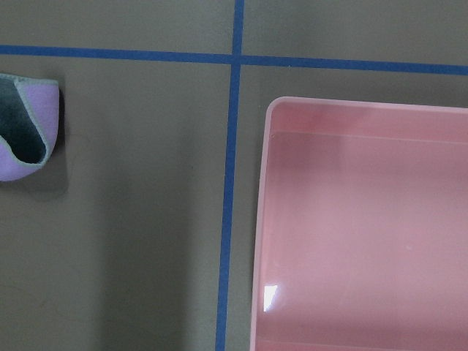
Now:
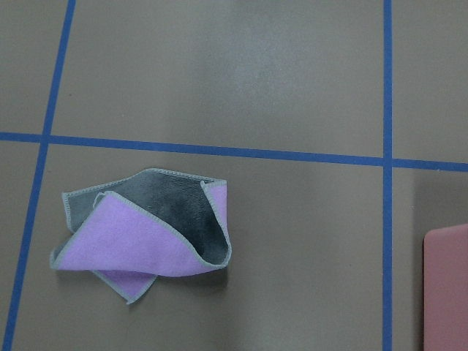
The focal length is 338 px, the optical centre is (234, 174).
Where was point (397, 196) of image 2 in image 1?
[243, 95]
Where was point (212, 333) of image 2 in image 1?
[54, 236]
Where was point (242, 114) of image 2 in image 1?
[81, 10]
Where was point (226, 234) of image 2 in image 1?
[42, 133]
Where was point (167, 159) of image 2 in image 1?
[2, 62]
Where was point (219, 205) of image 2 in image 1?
[35, 104]
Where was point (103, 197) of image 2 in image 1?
out of view
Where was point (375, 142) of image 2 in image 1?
[223, 37]
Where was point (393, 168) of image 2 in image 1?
[242, 65]
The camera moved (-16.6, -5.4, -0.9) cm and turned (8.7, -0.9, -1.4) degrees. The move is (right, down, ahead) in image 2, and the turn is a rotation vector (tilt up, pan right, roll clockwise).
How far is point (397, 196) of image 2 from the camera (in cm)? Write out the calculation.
Match in image 1: (243, 95)
Lens distortion: small
With the camera's turn undone = (243, 95) rotated by (-8.7, 0.9, 1.4) degrees = (249, 148)
Disparity in x = 249 - 397 = -148 px
Pixels from centre = 249 - 234 = 15 px
Depth = (focal length · move right - pixels from centre · move ahead) / disparity = (338 · (-16.6) - 15 · (-0.9)) / (-148) = (-5610.8 - (-13.5)) / (-148) = -5597.3 / (-148) = 37.8 cm
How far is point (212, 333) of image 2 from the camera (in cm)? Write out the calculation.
Match in image 1: (54, 236)
Lens distortion: small
With the camera's turn undone = (54, 236) rotated by (-8.7, 0.9, 1.4) degrees = (52, 286)
Disparity in x = 52 - 212 = -160 px
Pixels from centre = 52 - 234 = -182 px
Depth = (focal length · move right - pixels from centre · move ahead) / disparity = (338 · (-16.6) - (-182) · (-0.9)) / (-160) = (-5610.8 - 163.8) / (-160) = -5774.6 / (-160) = 36.1 cm
